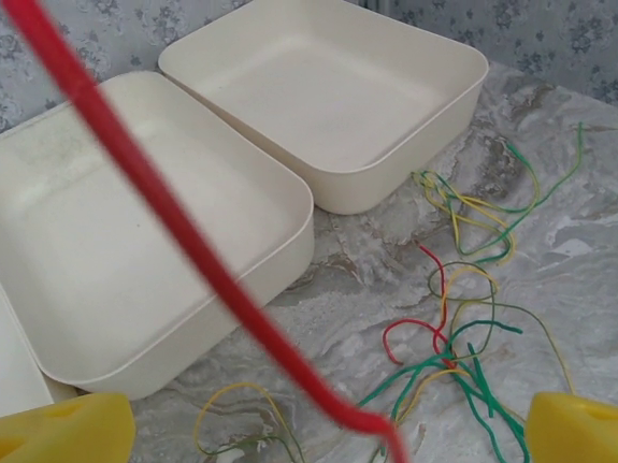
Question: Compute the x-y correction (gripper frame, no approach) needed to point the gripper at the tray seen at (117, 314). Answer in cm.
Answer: left: 20.3 cm; down: 15.3 cm

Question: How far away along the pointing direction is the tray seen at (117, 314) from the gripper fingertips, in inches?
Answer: about 10.7 in

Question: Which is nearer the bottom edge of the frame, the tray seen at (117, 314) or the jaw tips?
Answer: the jaw tips

